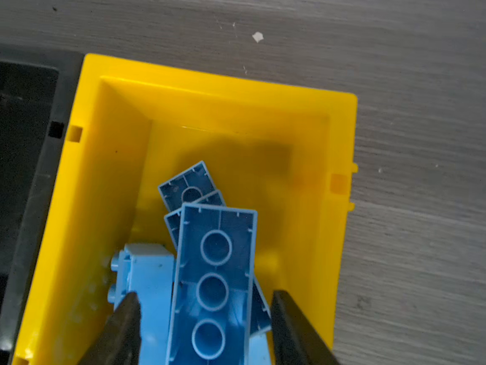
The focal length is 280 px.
Relative to where the gripper currently aims, the light blue lego at (207, 350) lies 0.3 cm to the left and 2.6 cm down.
Measured from the fingertips, the yellow container at (112, 209) is 8.2 cm away.
